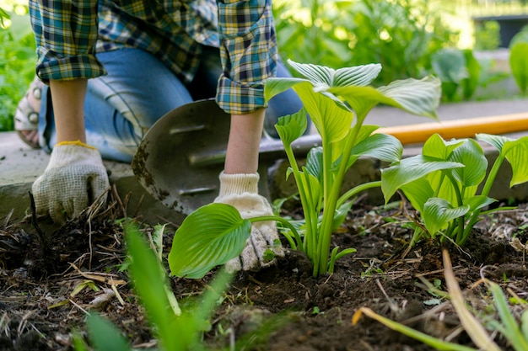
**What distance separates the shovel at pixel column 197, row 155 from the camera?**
172.7 centimetres.

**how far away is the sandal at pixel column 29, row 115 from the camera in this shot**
191.9 centimetres.

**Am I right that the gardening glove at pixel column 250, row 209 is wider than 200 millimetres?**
No.

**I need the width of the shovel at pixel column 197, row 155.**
18.9 centimetres.

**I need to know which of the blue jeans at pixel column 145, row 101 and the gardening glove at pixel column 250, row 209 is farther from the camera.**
The blue jeans.

